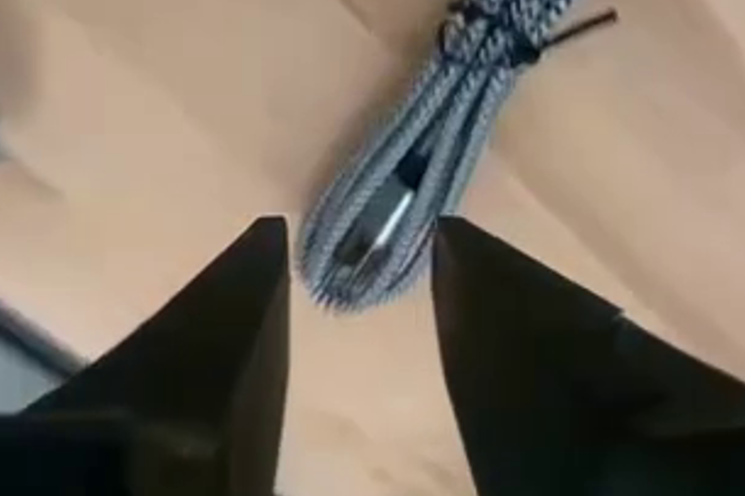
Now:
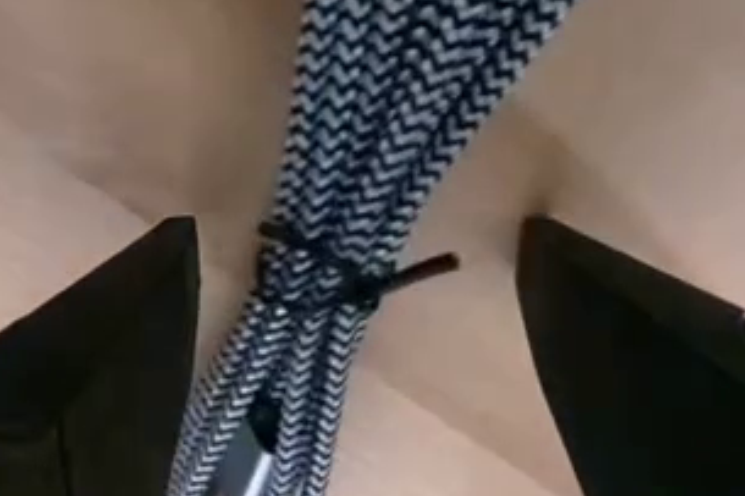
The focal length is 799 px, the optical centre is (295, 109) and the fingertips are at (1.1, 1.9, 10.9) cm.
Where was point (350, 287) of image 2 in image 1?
[512, 51]
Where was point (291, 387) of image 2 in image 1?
[444, 133]
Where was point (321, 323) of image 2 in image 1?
[480, 82]
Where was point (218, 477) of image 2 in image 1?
[361, 219]
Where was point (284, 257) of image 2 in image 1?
[463, 29]
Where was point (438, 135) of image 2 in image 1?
out of view
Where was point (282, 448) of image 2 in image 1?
[424, 188]
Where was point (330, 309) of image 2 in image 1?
[490, 71]
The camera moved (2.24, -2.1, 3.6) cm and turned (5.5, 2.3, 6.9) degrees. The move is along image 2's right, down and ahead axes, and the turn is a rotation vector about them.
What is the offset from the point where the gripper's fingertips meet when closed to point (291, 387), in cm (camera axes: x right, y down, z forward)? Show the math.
Same point in image 1: (444, 133)
Lens distortion: small
With the camera's turn undone = (444, 133) rotated by (-5.5, -2.3, -6.9) degrees = (418, 193)
Parallax in y = 193 - 387 = -194 px
Pixels from centre = 193 - 109 = 84 px
Depth = (focal length * move down - pixels from centre * move ahead) / parallax = (799 * (-2.1) - 84 * 3.6) / (-194) = (-1677.9 - 302.4) / (-194) = -1980.3 / (-194) = 10.2 cm
Right of the camera = (x - centre x) * depth / focal length = (291 - 295) * 10.2 / 799 = -0.1 cm
Down from the camera = (y - centre y) * depth / focal length = (387 - 109) * 10.2 / 799 = 3.5 cm
From the fingertips = (right, down, depth) - fingertips = (-0.1, 3.5, 10.2) - (1.1, 1.9, 10.9) = (-1.2, 1.6, -0.7) cm
Between the fingers? maybe
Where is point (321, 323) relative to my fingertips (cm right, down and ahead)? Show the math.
Same point in image 1: (480, 82)
Lens distortion: small
With the camera's turn undone = (480, 82) rotated by (-5.5, -2.3, -6.9) degrees = (447, 139)
Parallax in y = 139 - 323 = -184 px
Pixels from centre = 139 - 109 = 30 px
Depth = (focal length * move down - pixels from centre * move ahead) / parallax = (799 * (-2.1) - 30 * 3.6) / (-184) = (-1677.9 - 108) / (-184) = -1785.9 / (-184) = 9.7 cm
Right of the camera = (x - centre x) * depth / focal length = (321 - 295) * 9.7 / 799 = 0.3 cm
Down from the camera = (y - centre y) * depth / focal length = (323 - 109) * 9.7 / 799 = 2.6 cm
From the fingertips = (right, down, depth) - fingertips = (0.3, 2.6, 9.7) - (1.1, 1.9, 10.9) = (-0.8, 0.7, -1.2) cm
Between the fingers? yes
